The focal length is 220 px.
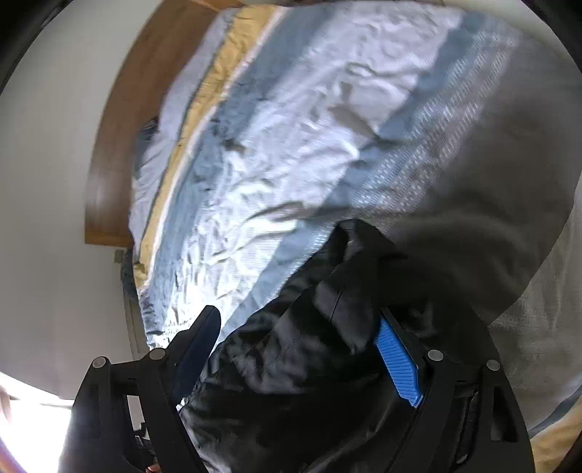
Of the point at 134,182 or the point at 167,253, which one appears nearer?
the point at 167,253

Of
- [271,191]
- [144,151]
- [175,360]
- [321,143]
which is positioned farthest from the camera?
[144,151]

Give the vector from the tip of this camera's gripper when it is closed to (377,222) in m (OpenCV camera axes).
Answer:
(0.097, -0.068, 0.130)

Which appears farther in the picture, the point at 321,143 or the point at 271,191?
the point at 271,191

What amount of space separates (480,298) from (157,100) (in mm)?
1542

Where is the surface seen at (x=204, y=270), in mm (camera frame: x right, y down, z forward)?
(-251, 63, 579)

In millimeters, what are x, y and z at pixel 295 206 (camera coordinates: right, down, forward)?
(-1, -65, 354)

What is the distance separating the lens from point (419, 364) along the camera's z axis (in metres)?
0.07

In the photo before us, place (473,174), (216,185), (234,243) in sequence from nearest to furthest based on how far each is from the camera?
(473,174)
(234,243)
(216,185)

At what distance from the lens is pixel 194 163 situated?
0.74 metres

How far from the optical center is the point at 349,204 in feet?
0.94

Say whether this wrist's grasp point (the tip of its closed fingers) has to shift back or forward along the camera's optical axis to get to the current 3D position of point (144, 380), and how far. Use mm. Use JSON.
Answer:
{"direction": "back", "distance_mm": 78}

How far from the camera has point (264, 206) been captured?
1.337 feet

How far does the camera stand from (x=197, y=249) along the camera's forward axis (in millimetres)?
623

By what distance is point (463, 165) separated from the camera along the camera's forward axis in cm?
19.0

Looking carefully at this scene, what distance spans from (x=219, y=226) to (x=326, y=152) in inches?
13.10

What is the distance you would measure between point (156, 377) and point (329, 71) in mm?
506

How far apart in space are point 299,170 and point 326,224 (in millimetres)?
111

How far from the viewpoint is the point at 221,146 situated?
59.0 centimetres

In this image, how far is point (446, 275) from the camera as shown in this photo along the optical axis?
0.20 metres

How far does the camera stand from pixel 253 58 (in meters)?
0.58

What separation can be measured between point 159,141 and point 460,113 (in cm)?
126.3

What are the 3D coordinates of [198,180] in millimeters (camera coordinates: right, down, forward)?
(-327, -227, 679)

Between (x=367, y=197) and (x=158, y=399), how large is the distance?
0.28 m

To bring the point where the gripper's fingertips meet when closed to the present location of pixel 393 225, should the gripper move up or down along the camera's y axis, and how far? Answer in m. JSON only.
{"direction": "up", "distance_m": 0.063}

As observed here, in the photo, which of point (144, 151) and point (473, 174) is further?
point (144, 151)

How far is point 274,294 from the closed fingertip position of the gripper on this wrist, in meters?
0.25
